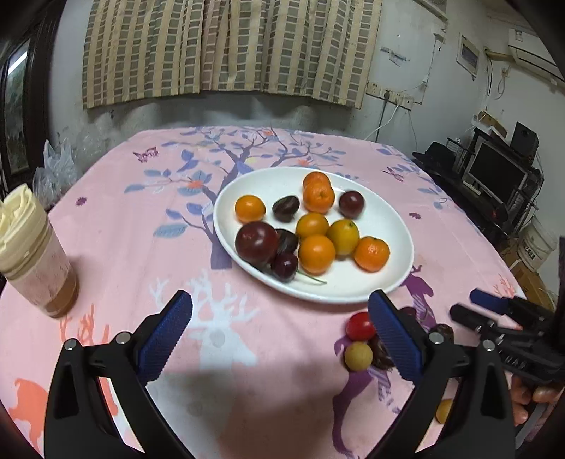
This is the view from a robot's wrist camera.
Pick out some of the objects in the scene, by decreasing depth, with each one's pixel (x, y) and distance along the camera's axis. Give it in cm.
1. orange citrus fruit: [314, 176]; 32.3 cm
2. orange citrus fruit: [319, 196]; 28.7 cm
3. dark brown chestnut: [284, 210]; 27.2 cm
4. orange citrus fruit: [248, 208]; 24.8 cm
5. orange citrus fruit: [310, 224]; 23.8 cm
6. orange citrus fruit: [371, 254]; 22.1 cm
7. dark brown chestnut: [288, 242]; 22.1 cm
8. white oval plate: [347, 283]; 21.9 cm
9. orange citrus fruit: [344, 233]; 21.8 cm
10. orange citrus fruit: [316, 253]; 20.6 cm
11. red cherry tomato: [359, 327]; 16.5 cm
12. dark brown chestnut: [381, 360]; 14.8 cm

